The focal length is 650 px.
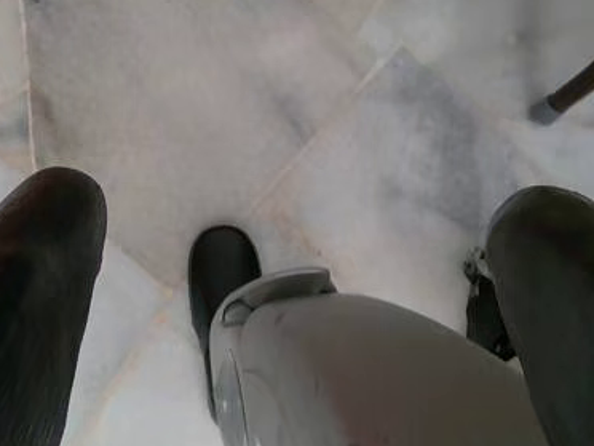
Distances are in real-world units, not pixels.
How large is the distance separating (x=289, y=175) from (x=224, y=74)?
0.118 m

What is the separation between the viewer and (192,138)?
62.7cm

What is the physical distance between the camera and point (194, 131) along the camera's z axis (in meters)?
0.627

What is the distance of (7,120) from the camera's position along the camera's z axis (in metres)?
0.600

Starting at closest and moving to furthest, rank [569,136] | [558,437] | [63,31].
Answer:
[558,437] → [63,31] → [569,136]

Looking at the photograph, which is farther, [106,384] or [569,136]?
[569,136]

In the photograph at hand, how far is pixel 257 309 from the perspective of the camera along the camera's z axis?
0.307 metres

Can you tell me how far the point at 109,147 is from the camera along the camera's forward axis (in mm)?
615

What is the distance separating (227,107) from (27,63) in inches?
7.72

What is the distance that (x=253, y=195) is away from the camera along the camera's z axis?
0.638 metres

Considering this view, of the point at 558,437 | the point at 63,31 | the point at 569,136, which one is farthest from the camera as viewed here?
the point at 569,136

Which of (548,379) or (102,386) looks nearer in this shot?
(548,379)

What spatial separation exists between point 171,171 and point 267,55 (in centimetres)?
14.9

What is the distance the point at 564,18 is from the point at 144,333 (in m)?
0.533

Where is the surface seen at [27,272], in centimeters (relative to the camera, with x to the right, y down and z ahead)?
(-3.0, 0.6, 7.0)

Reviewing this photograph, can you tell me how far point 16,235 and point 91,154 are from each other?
1.854 ft

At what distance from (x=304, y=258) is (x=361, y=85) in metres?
0.181

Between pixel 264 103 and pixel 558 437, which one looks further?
pixel 264 103

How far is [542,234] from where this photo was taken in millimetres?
93

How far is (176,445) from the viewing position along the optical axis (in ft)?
2.064

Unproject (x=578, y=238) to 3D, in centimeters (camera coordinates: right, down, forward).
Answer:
(3.7, 0.2, 8.8)

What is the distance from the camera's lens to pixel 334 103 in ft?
2.124

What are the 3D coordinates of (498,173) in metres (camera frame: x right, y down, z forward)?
(0.205, -0.051, 0.675)
